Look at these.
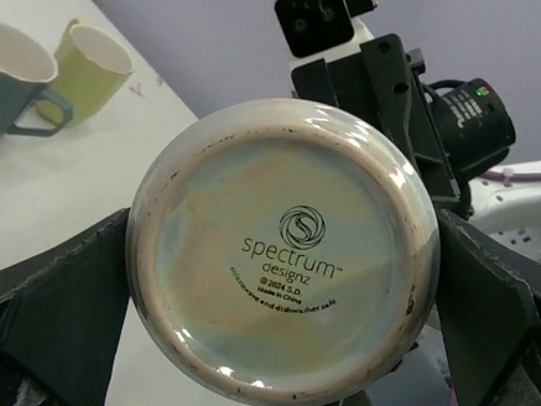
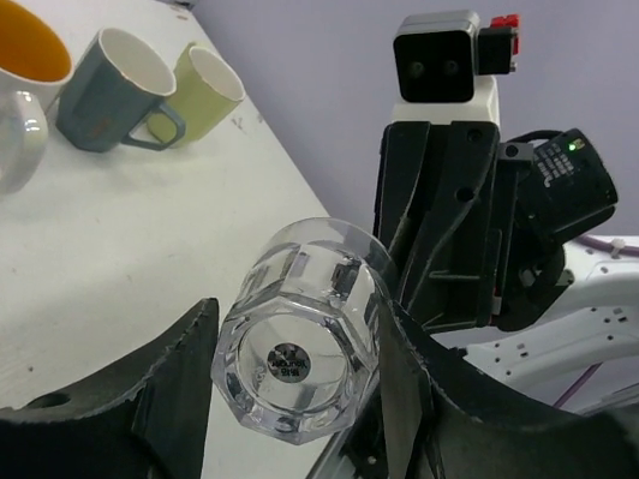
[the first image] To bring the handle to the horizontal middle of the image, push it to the right.
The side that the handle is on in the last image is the left.
